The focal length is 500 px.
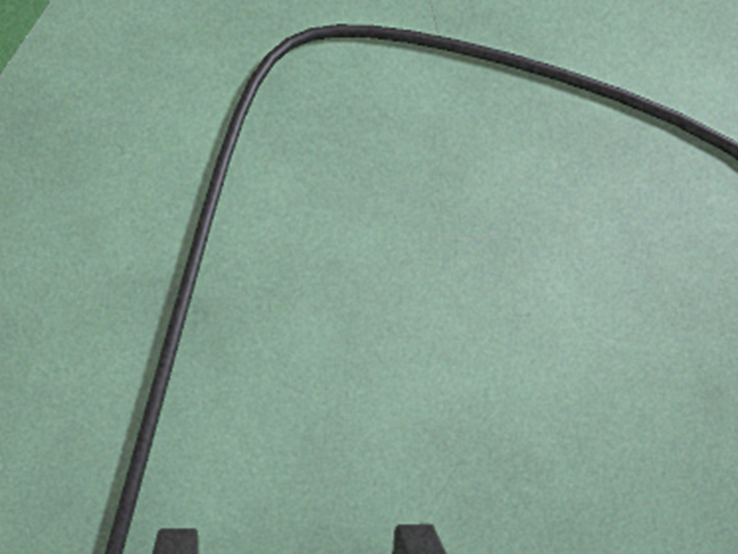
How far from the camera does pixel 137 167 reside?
6.91 inches

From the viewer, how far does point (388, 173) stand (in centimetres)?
20.3

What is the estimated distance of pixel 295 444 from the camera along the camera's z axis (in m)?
0.155

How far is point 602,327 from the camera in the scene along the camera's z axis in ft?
0.656

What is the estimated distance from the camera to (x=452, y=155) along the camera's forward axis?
21.4 cm

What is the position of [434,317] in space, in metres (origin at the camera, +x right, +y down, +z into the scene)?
(0.020, 0.014, 0.184)

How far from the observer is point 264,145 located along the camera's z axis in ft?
0.634

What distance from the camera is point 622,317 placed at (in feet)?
0.669

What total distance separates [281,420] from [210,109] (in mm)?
125

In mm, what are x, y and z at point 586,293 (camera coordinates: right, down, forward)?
(76, 6, 204)

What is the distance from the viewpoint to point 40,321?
0.146 metres

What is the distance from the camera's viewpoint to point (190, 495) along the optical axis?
0.140 m

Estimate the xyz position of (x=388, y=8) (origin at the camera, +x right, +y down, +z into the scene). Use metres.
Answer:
(0.005, -0.123, 0.237)
